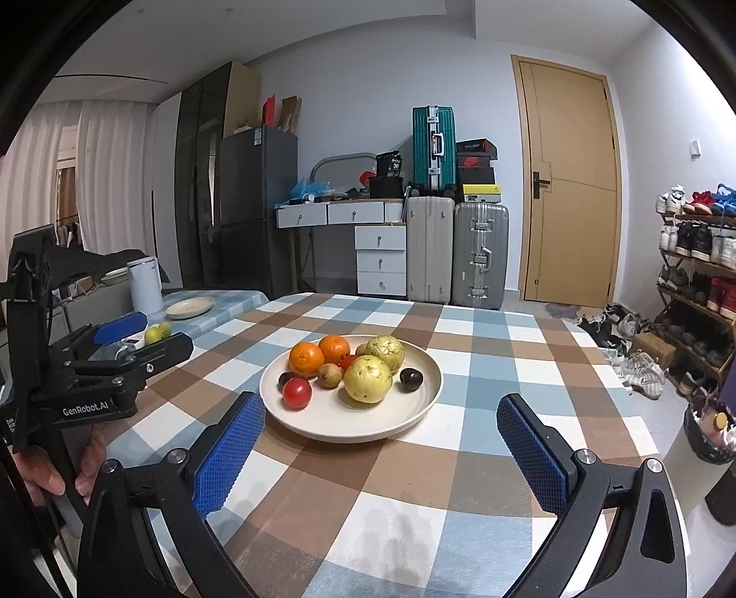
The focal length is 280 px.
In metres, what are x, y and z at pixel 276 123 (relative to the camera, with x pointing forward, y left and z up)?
(2.146, 1.021, 1.913)

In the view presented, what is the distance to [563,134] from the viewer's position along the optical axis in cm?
161.3

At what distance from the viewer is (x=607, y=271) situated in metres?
1.901

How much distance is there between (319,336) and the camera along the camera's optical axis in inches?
18.05

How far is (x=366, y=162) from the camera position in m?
2.115

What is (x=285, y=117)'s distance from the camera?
210.4 centimetres

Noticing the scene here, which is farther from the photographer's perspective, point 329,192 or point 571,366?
point 329,192

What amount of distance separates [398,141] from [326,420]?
2.377 m

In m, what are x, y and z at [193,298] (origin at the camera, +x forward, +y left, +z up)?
(1.054, 0.832, 0.090)

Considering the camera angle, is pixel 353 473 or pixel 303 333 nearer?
pixel 353 473

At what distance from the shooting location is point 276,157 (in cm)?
196.4

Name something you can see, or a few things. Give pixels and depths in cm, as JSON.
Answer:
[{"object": "white kettle", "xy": [145, 285], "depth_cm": 83.8}, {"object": "cream plate", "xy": [414, 400], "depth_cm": 28.9}]

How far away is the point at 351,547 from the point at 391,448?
0.102m

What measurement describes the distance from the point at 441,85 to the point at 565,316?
2163 millimetres

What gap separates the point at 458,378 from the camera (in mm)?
337

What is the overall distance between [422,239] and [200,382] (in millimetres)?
1651

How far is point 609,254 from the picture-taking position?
184.3cm

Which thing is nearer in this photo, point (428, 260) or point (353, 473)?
point (353, 473)
